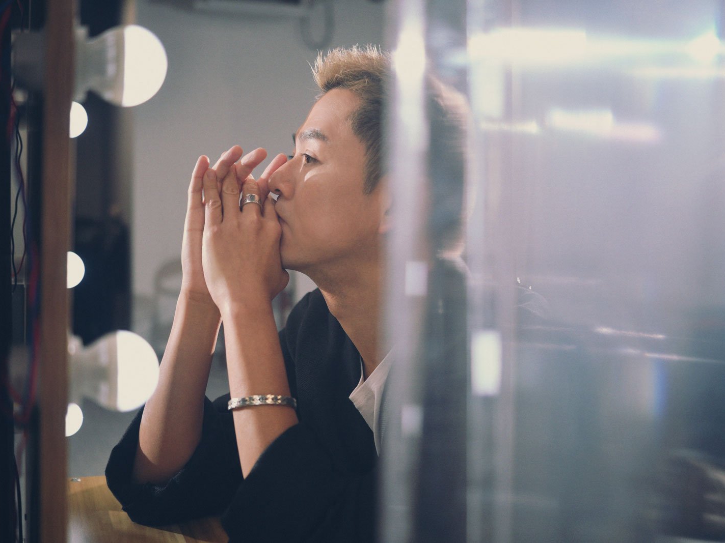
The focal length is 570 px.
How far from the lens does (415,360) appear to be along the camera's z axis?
57 cm

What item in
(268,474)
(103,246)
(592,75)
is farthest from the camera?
(103,246)

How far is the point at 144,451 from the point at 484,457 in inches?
22.0

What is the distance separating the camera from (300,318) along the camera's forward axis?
3.38ft

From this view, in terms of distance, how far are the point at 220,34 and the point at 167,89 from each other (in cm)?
12

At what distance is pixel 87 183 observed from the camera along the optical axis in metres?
0.84

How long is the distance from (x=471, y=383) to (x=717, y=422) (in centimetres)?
21

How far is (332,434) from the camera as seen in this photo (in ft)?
2.78

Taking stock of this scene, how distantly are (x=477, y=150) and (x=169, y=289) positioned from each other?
0.57 m

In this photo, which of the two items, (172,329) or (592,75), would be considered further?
(172,329)

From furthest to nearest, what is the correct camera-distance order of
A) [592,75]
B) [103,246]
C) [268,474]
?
1. [103,246]
2. [268,474]
3. [592,75]

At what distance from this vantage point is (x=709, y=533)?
50 centimetres

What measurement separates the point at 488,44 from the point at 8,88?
0.58 m

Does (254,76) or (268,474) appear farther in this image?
(254,76)

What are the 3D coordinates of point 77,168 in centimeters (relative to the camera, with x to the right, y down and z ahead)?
(-43, -15, 84)

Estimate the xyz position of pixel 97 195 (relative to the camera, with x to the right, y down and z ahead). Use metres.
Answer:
(-0.40, -0.11, 0.85)

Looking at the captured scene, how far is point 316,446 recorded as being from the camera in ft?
2.41

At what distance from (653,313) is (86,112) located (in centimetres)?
80

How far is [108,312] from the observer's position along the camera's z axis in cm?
87

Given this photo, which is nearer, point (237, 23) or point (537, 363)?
point (537, 363)

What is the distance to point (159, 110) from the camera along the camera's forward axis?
874 millimetres

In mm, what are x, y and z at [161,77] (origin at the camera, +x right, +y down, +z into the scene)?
(-313, -302, 880)

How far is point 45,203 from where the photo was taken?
56 cm
